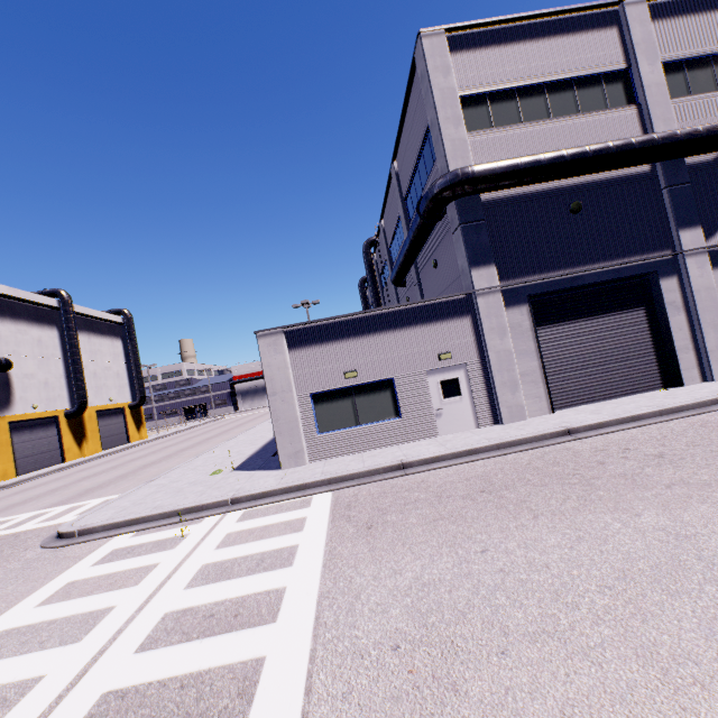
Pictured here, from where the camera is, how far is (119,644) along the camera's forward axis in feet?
16.1

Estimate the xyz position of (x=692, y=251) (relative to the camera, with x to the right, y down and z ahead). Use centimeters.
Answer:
(1243, -399, 1338)

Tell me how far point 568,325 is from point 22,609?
1672 cm

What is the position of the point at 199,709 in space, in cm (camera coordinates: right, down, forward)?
(-160, 352, 360)

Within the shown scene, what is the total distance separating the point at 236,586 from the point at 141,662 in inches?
61.0

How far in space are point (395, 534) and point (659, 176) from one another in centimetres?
1644

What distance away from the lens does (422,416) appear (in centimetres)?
1296

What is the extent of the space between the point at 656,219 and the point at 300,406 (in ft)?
49.7

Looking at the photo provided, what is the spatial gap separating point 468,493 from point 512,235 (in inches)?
392

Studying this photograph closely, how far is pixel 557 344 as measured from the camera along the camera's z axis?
44.4ft

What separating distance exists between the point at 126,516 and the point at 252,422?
106 feet

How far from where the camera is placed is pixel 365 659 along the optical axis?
12.6 ft

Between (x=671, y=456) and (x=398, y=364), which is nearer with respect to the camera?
(x=671, y=456)

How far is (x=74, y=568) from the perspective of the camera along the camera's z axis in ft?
26.1

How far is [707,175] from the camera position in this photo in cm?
1378

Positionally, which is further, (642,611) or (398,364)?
(398,364)

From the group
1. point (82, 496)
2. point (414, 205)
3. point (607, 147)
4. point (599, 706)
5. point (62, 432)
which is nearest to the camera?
point (599, 706)

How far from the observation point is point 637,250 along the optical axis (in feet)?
44.4

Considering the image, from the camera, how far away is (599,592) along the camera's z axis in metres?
4.12

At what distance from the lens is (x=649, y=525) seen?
5.27 metres

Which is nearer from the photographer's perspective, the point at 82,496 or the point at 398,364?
the point at 398,364

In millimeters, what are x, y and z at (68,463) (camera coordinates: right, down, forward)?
(-25459, 9208, 31516)

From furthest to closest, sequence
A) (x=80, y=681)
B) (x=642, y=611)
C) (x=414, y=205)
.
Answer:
(x=414, y=205)
(x=80, y=681)
(x=642, y=611)
